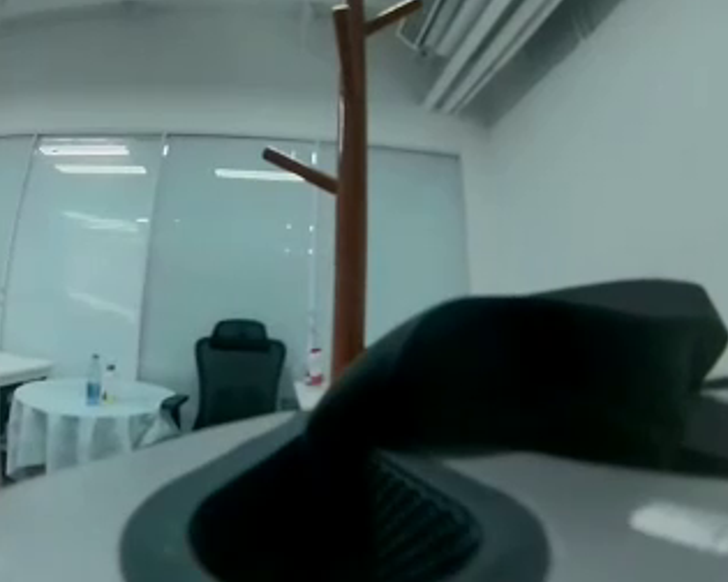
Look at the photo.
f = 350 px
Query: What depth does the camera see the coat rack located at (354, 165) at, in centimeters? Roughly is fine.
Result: 34 cm
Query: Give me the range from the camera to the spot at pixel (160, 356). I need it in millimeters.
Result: 1944 mm
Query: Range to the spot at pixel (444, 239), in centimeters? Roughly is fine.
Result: 253 cm
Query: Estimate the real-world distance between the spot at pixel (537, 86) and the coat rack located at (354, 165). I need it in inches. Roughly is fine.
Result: 98 in
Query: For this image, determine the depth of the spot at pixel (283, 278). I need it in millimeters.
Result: 2187 mm
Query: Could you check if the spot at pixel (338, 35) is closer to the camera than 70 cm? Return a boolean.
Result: true
